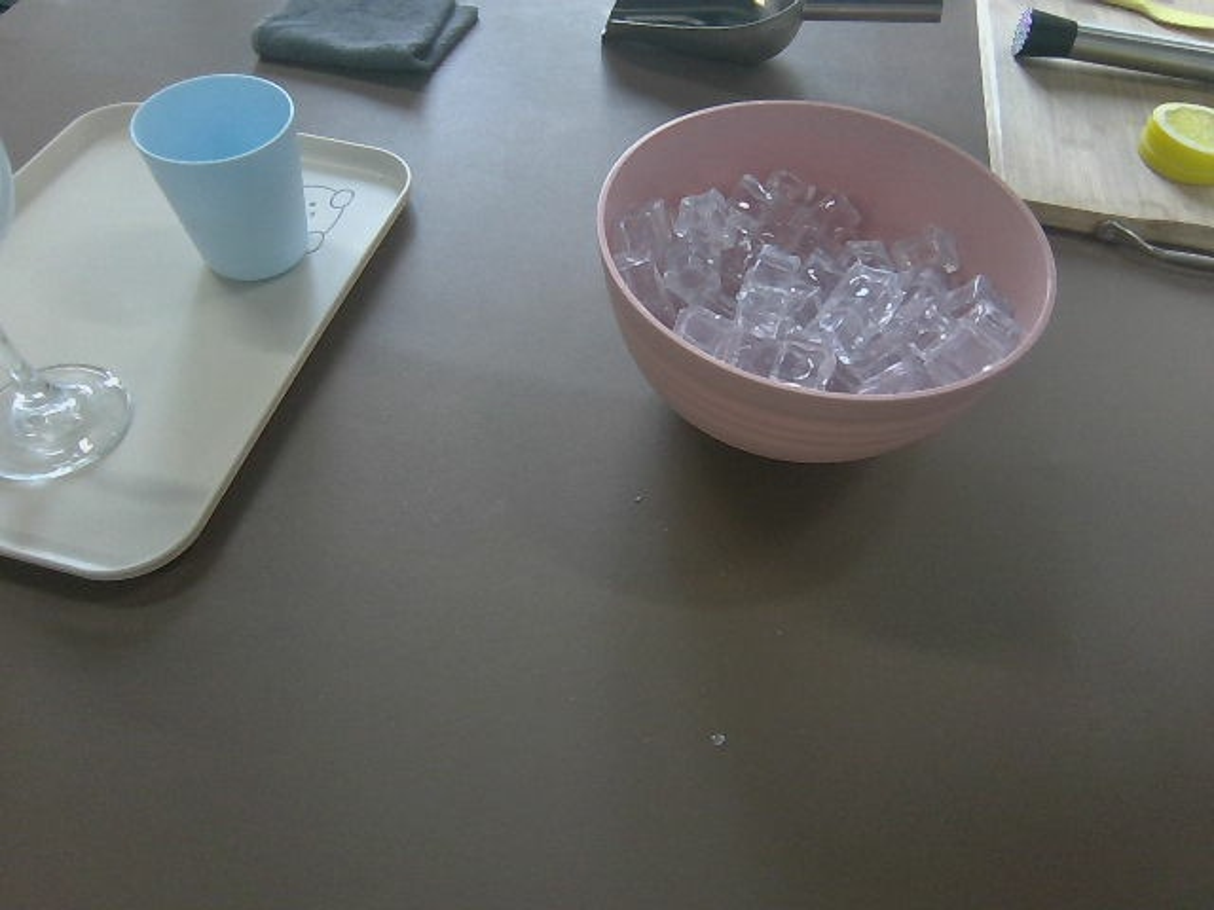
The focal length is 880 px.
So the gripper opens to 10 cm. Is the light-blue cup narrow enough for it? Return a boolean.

True

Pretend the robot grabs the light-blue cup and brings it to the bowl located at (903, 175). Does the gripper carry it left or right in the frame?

Right

